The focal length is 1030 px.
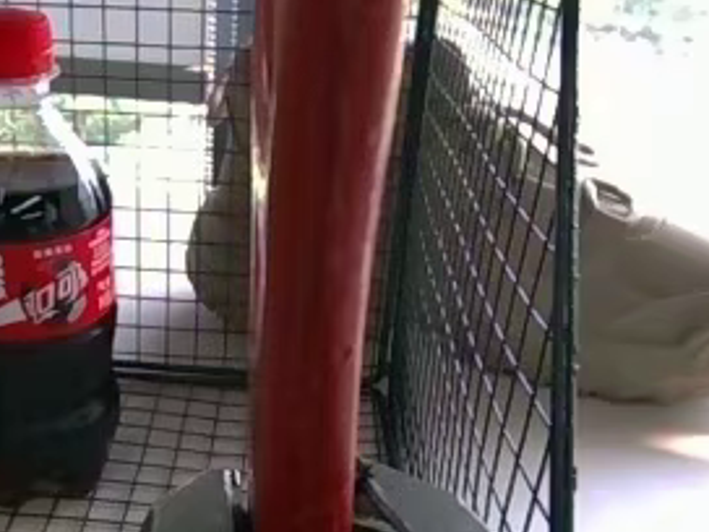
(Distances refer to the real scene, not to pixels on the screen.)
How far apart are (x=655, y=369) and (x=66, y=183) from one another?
0.857 feet

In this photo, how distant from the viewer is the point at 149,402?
41.2cm

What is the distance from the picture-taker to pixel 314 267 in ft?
0.225

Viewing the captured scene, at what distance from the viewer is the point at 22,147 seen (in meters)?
0.308

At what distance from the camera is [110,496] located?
35.1 centimetres

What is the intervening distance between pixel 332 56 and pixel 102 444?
0.976 feet

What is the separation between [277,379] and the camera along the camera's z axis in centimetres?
7.0

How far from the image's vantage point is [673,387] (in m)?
0.452

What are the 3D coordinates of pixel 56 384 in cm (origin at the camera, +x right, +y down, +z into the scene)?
(-9.5, 3.7, 32.0)

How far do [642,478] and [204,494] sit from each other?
0.352 metres

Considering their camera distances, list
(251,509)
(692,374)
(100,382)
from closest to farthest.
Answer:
(251,509), (100,382), (692,374)

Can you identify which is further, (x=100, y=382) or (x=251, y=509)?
(x=100, y=382)

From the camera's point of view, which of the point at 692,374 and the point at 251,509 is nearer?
the point at 251,509

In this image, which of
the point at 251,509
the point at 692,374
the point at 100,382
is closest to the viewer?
the point at 251,509

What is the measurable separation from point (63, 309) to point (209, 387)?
12.6cm

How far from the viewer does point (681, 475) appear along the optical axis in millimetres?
411

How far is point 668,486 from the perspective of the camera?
402mm

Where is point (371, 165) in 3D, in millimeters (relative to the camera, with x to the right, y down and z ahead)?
(1, -6, 69)

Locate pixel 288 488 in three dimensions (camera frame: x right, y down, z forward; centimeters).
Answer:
(-0.5, 1.6, 7.2)

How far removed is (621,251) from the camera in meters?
0.442

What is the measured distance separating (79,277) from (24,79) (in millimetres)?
61
